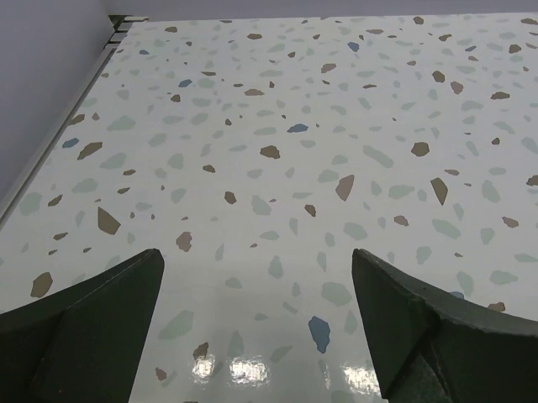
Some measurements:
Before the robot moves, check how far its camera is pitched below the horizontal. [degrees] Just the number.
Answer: 54
